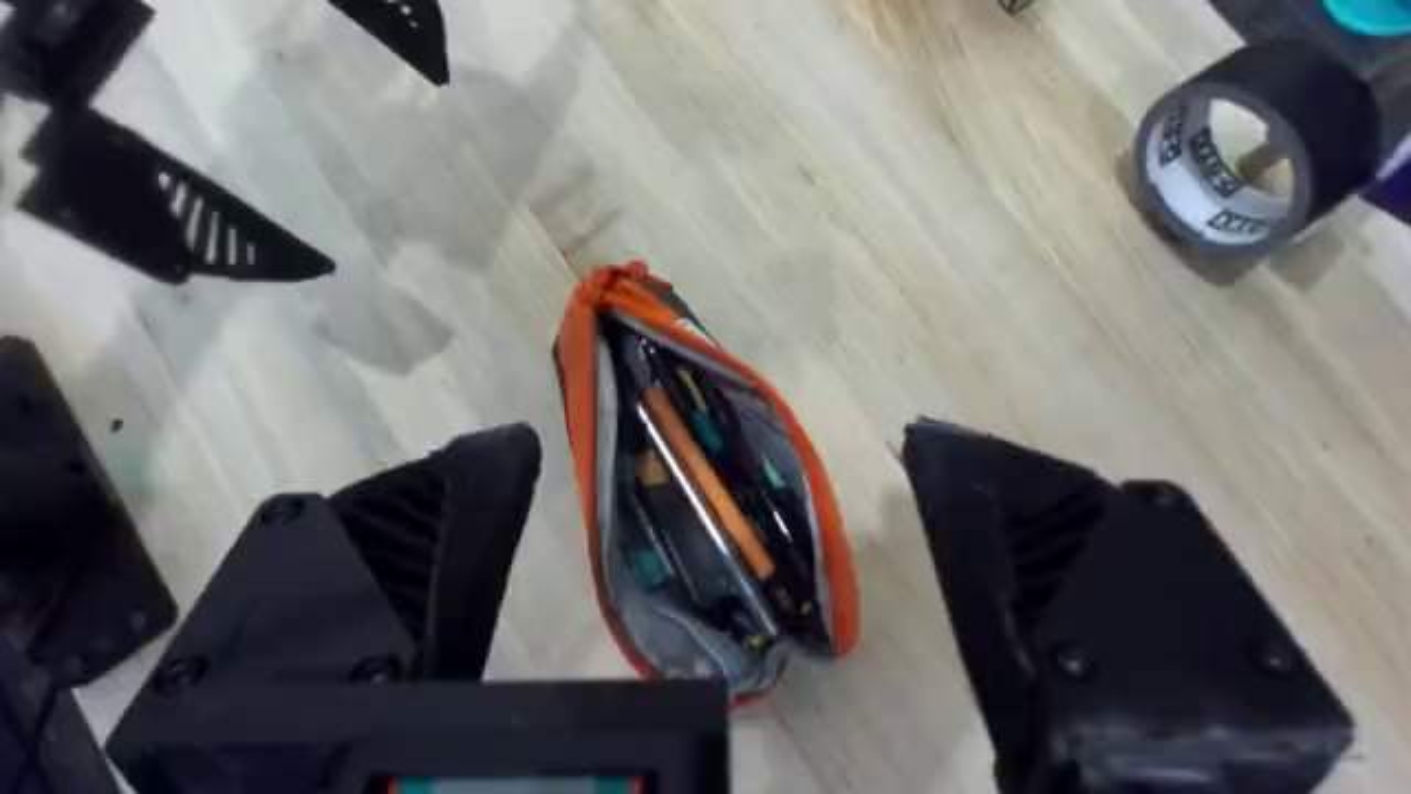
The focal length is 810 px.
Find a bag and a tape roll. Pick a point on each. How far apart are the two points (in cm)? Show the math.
Bag: at (717, 541), depth ≈ 40.1 cm
Tape roll: at (1282, 78), depth ≈ 35.9 cm
Gap across the image ≈ 33.1 cm
Depth gap = 40.1 − 35.9 = 4.2 cm
Distance = √(gap across the image² + depth gap²) = √(33.1² + 4.2²) = 33.4 cm
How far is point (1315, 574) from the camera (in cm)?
42.5
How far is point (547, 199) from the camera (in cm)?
48.0
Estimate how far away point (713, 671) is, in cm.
37.7
